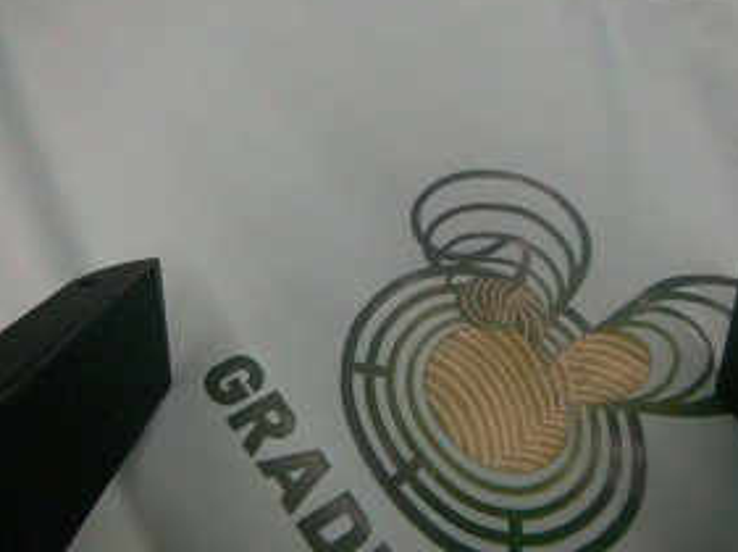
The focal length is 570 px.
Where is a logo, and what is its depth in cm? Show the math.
Position in the image: (500, 390)
Edges: (370, 303), (651, 445)
Apparent size = √((651 − 370)² + (445 − 303)²) = 315 px
Physical size ≈ 5.1 cm
Depth = focal length × physical size / apparent size = 570 × 5.1 / 315 = 9.2 cm
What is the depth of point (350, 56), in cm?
12.8
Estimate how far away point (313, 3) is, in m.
0.136
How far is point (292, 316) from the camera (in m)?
0.100
